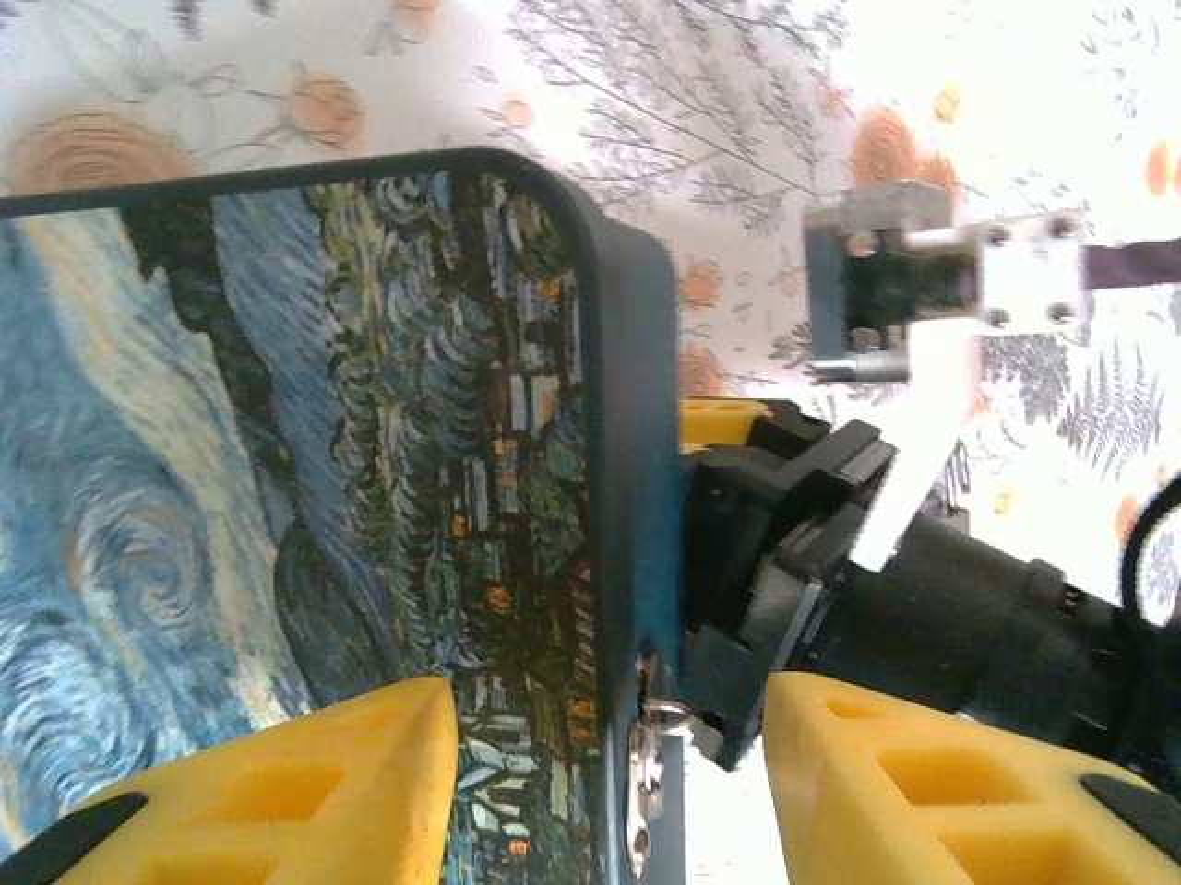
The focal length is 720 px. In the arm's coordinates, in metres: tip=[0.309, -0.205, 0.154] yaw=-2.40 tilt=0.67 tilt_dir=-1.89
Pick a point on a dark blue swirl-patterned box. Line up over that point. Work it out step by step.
Dark blue swirl-patterned box: at (369, 423)
Where the gripper would land: (557, 669)
Error right in the image ≈ -0.019 m
Error up in the image ≈ 0.036 m
Image right, in the arm's axes = (cos(yaw), sin(yaw)) = (cos(-2.40), sin(-2.40)) = (-0.737, -0.675)
Image up, in the arm's axes = (-sin(yaw), cos(yaw)) = (0.675, -0.737)
Move = error right × image right + error up × image up = -0.019 × (-0.737, -0.675) + 0.036 × (0.675, -0.737) = (0.038, -0.014) m
New position = tip + move = (0.309, -0.205) + (0.038, -0.014) = (0.347, -0.219) m
Length of the move = √(0.038² + (-0.014)²) = 0.040 m
Lined up to begin with (within 0.02 m)? 0.040 ≥ 0.02, so no
